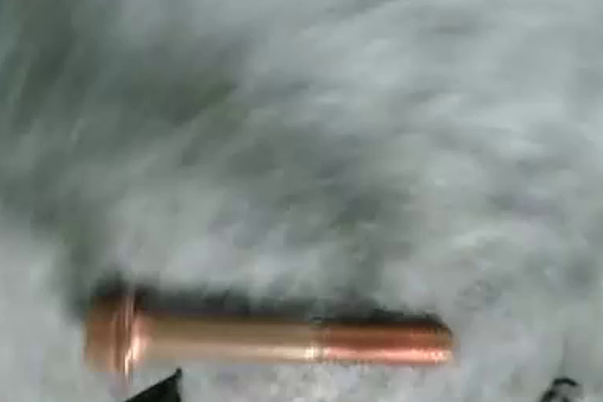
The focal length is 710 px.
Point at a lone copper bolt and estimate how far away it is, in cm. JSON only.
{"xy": [261, 339], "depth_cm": 15.3}
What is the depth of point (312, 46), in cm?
13.6
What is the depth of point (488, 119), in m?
0.14
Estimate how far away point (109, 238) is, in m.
0.15
